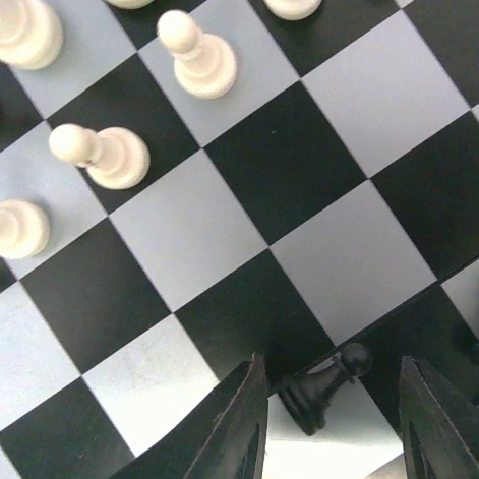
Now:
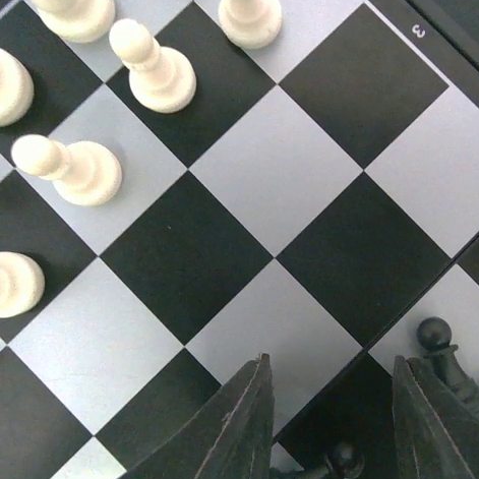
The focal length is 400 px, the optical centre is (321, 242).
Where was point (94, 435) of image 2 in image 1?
[172, 313]
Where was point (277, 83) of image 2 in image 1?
[401, 8]
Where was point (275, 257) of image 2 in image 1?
[369, 178]
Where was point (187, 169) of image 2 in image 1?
[299, 79]
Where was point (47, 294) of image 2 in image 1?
[149, 175]
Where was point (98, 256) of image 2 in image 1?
[201, 148]
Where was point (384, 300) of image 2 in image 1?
[466, 238]
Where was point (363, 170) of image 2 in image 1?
[470, 109]
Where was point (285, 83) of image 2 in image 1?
[409, 9]
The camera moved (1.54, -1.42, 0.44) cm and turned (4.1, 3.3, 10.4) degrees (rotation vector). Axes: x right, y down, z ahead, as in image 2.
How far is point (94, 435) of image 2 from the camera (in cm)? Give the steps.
Same point in image 1: (172, 313)
Lens distortion: small
Without the rotation = (172, 313) rotated by (-4.1, -3.3, -10.4) degrees = (161, 374)
Parallax in x = 161 - 94 = 67 px
Pixels from centre = 161 - 321 = -160 px
Depth = (focal length * move right - pixels from centre * move ahead) / parallax = (400 * 1.54 - (-160) * 0.44) / 67 = (616 - (-70.4)) / 67 = 686.4 / 67 = 10.2 cm
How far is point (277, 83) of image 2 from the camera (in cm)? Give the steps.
Same point in image 1: (401, 8)
Lens distortion: small
Without the rotation = (401, 8) rotated by (-4.1, -3.3, -10.4) degrees = (336, 38)
Parallax in x = 336 - 277 = 59 px
Pixels from centre = 336 - 321 = 15 px
Depth = (focal length * move right - pixels from centre * move ahead) / parallax = (400 * 1.54 - 15 * 0.44) / 59 = (616 - 6.6) / 59 = 609.4 / 59 = 10.3 cm
